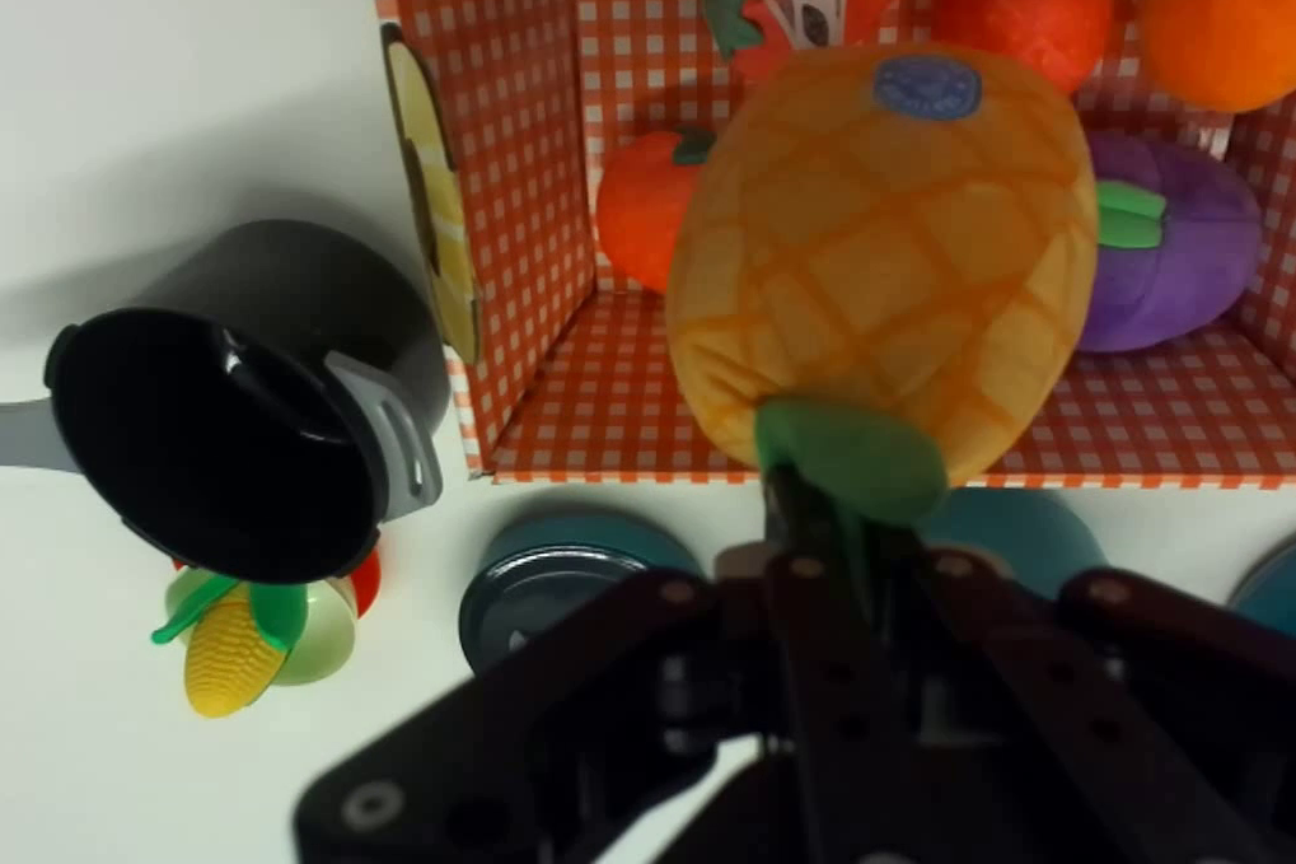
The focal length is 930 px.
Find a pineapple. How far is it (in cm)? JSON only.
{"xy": [882, 253], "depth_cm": 15.1}
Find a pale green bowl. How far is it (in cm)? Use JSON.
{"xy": [321, 647], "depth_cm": 40.6}
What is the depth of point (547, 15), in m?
0.284
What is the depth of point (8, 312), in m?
0.386
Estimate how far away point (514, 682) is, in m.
0.103
